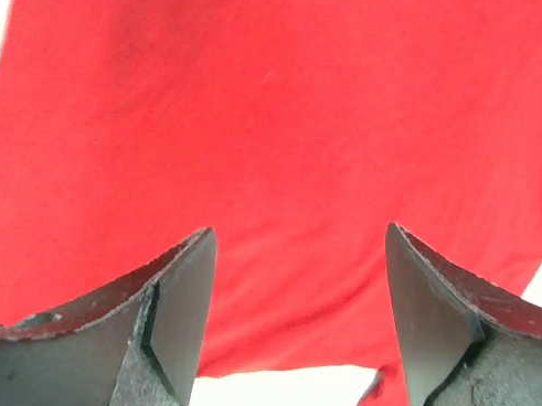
1. how far away is point (x=223, y=105) from the camera in this shot
(in cm) No need to be exact.
Approximately 31 centimetres
2. In this picture, how far from the camera is point (x=415, y=227) (cm)? No need to be exact.
Approximately 43 centimetres
3. Find the depth of point (x=327, y=214). (in cm) No need to be exact.
Approximately 38 centimetres
4. I want the one farther from the camera, point (x=55, y=326) or point (x=379, y=13).
Point (x=379, y=13)
5. Guess how far point (x=533, y=78) is from the lens. (in cm) No need to be exact.
Approximately 45 centimetres
6. Depth estimate for point (x=411, y=388), please. (in cm) No need to be exact.
Approximately 11 centimetres
7. How far do you reckon point (x=415, y=227) is from point (x=55, y=326) (cm)? No need to be exact.
Approximately 40 centimetres
